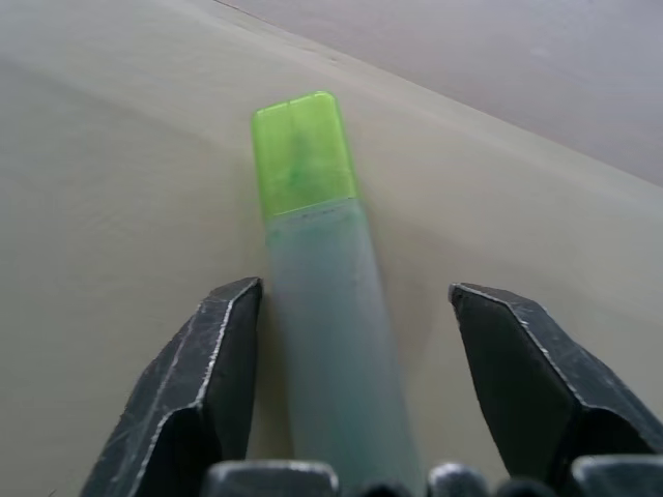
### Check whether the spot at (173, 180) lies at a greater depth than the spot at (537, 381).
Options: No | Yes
Yes

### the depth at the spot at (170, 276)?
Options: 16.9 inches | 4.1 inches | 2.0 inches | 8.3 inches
4.1 inches

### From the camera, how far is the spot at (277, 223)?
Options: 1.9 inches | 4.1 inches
4.1 inches

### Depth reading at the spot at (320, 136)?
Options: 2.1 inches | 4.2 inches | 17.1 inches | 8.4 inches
4.2 inches

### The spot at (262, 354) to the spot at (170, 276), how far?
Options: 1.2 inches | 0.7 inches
1.2 inches

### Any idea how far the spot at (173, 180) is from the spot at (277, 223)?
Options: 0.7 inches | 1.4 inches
1.4 inches

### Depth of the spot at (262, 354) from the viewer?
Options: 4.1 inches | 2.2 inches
4.1 inches

